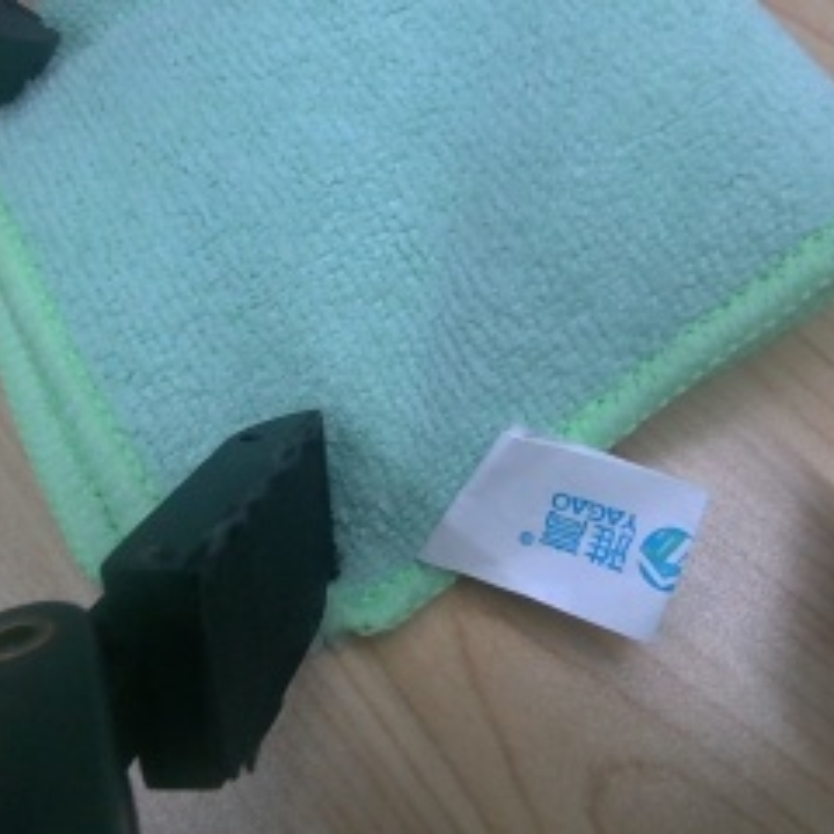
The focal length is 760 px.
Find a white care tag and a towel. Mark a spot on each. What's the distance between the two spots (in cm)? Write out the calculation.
White care tag: at (568, 526), depth ≈ 8.8 cm
Towel: at (439, 217), depth ≈ 9.8 cm
Gap in the image plane ≈ 4.2 cm
Depth gap = 9.8 − 8.8 = 1.0 cm
Total distance = √(gap in the image plane² + depth gap²) = √(4.2² + 1.0²) = 4.3 cm
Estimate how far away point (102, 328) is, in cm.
10.1
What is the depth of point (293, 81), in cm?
10.5
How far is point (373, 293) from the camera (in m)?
0.097
